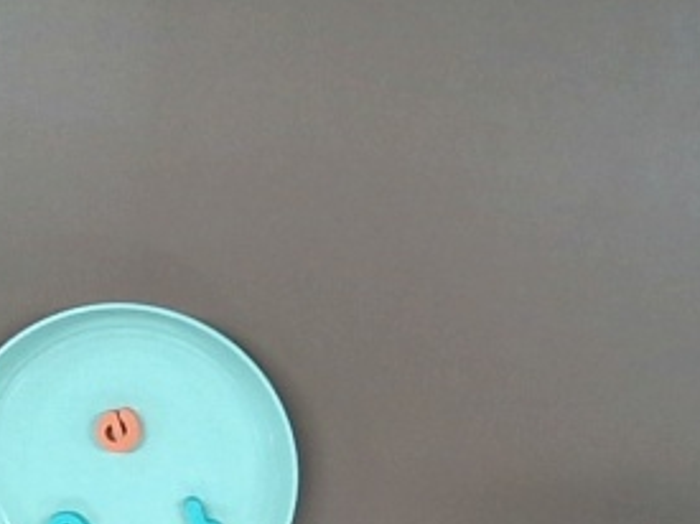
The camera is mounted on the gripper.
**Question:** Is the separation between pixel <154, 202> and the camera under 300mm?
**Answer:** No

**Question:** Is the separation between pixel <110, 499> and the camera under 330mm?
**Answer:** No

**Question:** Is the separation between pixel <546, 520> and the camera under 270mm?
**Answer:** No

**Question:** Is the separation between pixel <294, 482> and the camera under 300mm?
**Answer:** No

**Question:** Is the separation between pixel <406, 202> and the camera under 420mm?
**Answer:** No

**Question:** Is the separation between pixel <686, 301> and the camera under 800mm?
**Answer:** Yes

